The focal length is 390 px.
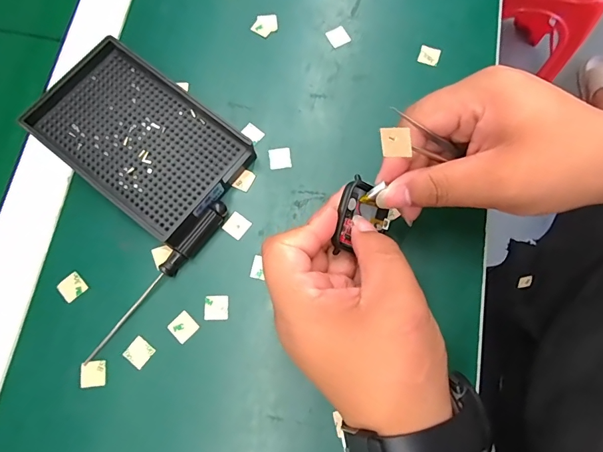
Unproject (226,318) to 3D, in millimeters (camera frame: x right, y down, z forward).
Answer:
(-50, 61, 257)

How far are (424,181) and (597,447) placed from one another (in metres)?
0.159

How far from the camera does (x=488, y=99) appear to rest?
0.632 ft

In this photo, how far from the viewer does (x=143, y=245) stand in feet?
0.878

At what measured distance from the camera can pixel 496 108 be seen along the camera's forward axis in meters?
0.193

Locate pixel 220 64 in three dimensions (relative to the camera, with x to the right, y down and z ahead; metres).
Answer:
(-0.064, -0.127, 0.305)

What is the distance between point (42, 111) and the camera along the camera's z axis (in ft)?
0.892

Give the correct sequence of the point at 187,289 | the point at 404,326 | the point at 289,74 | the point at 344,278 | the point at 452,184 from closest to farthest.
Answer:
the point at 404,326 < the point at 452,184 < the point at 344,278 < the point at 187,289 < the point at 289,74

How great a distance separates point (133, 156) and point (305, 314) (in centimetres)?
16.8

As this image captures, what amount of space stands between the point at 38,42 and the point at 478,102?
35.12 inches

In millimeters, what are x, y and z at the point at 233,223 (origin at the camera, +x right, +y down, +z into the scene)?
(-48, -2, 273)

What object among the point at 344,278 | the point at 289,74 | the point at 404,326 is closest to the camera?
the point at 404,326

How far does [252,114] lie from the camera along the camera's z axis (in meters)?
0.294

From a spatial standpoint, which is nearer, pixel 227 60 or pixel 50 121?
pixel 50 121

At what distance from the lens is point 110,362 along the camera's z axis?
0.251 m

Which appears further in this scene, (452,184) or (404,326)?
(452,184)

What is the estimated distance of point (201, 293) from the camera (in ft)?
0.858

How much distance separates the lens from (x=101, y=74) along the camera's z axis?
11.17 inches

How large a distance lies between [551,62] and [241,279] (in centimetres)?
92.1

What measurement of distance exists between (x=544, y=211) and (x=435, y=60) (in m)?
0.160

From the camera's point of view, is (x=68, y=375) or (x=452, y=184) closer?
(x=452, y=184)

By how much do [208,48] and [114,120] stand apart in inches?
3.72

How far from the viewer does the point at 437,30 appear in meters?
0.313
